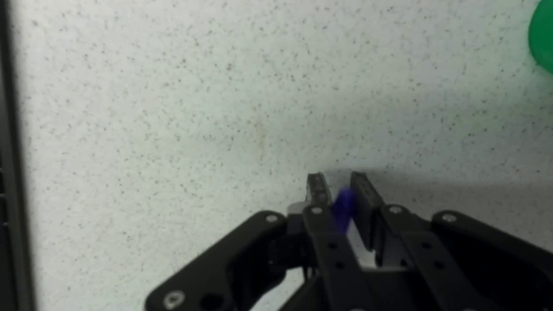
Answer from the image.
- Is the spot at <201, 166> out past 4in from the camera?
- yep
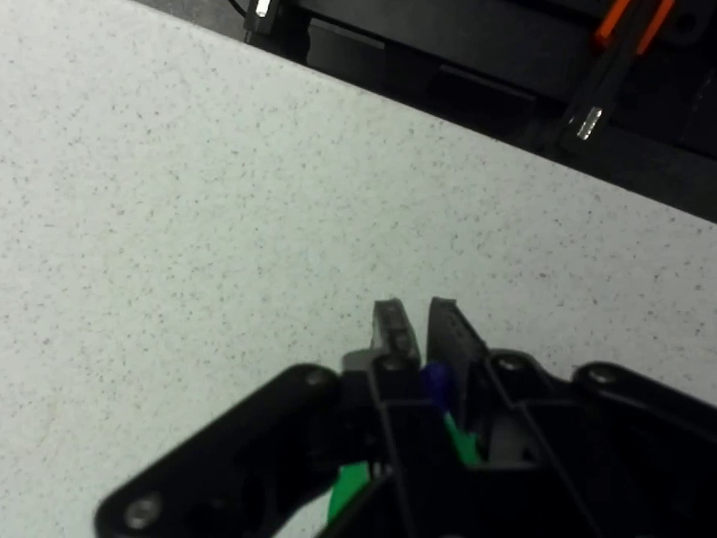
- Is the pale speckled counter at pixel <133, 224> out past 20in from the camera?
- nope
